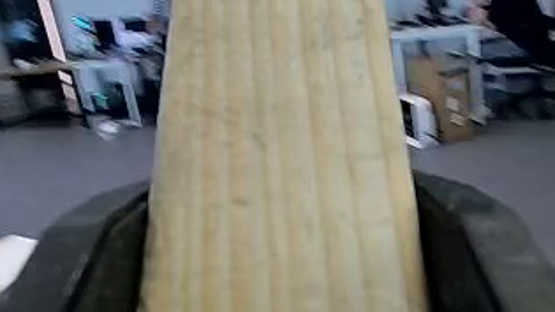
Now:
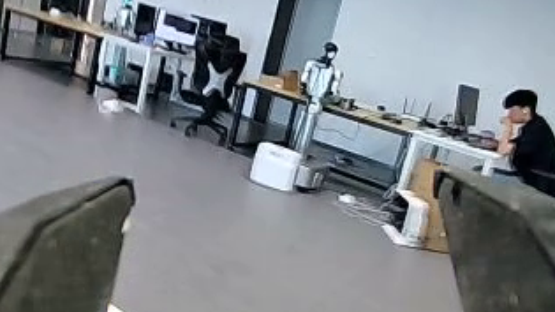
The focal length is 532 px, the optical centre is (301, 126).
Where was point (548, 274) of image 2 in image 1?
on the gripper
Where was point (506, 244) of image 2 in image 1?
on the gripper
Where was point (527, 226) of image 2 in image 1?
on the gripper
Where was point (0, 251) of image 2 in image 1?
on the gripper
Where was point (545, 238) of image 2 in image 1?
on the gripper
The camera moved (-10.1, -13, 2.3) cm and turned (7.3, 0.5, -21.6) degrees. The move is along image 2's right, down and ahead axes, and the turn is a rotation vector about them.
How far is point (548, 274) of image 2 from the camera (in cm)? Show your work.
Match in image 1: it moves with the camera, so can't triangulate
Depth ~ 6.4 cm
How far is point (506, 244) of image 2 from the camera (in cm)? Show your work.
Match in image 1: it moves with the camera, so can't triangulate
Depth ~ 7.3 cm
